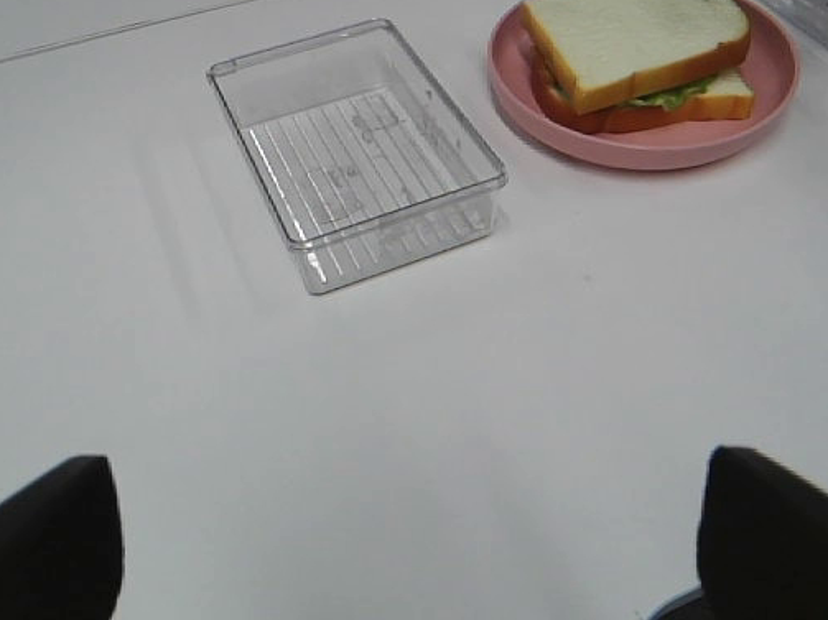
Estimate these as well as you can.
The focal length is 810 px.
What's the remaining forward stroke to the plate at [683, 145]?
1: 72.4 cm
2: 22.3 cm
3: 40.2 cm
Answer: 3
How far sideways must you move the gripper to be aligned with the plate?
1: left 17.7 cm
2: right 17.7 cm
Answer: 2
